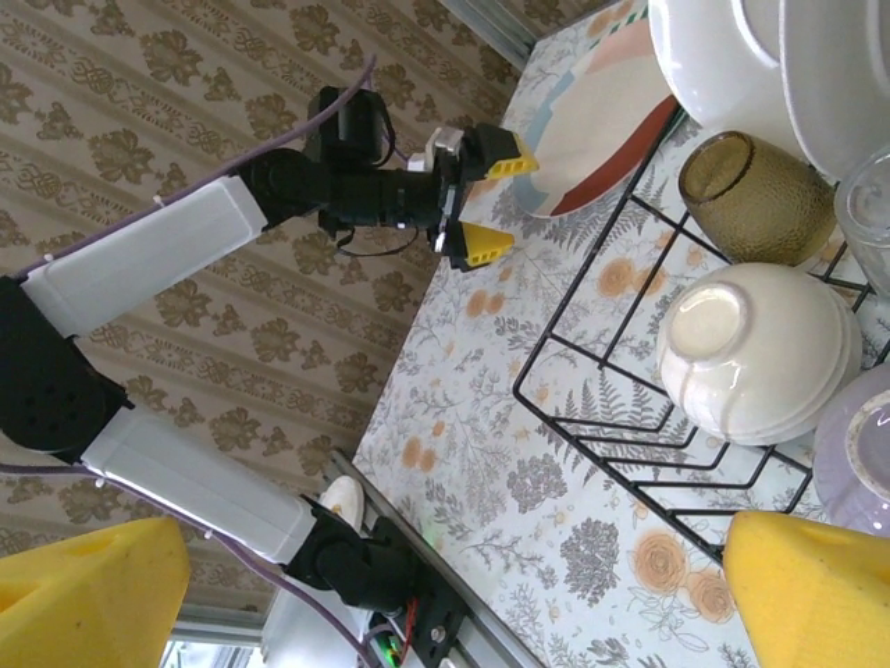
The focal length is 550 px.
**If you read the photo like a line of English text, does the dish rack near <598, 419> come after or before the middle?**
After.

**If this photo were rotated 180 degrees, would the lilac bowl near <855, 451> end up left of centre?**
Yes.

